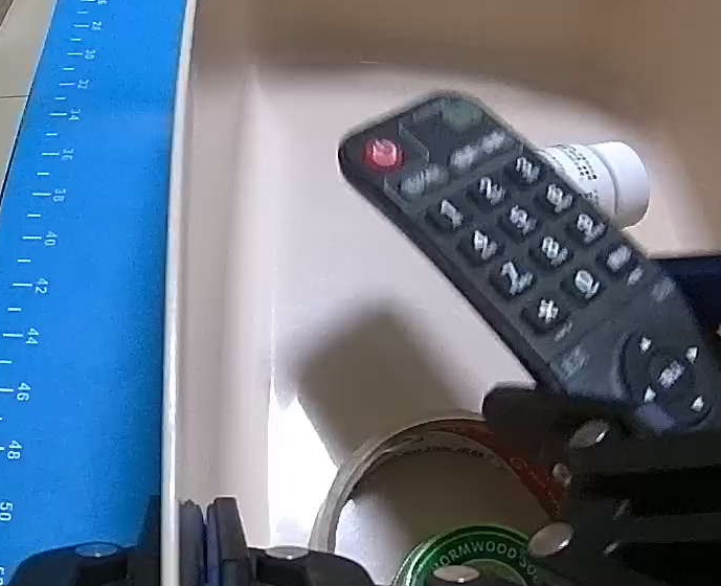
Q: Quick one: how much further out is the surface at x=582, y=129 than the surface at x=595, y=343 (cm)?
A: 16.3
Q: Quick one: how much further out is the surface at x=565, y=156 than the surface at x=381, y=465 (cm)?
A: 4.0
Q: Quick one: how much further out is the surface at x=110, y=364 than the surface at x=595, y=424 (cm)?
A: 10.0
Q: Could you estimate how far the surface at x=638, y=187 is from the camera (cm)?
A: 27.2
Q: how far is the surface at x=381, y=465 from the surface at x=595, y=424 in real life
Report lengths in cm.
A: 9.9
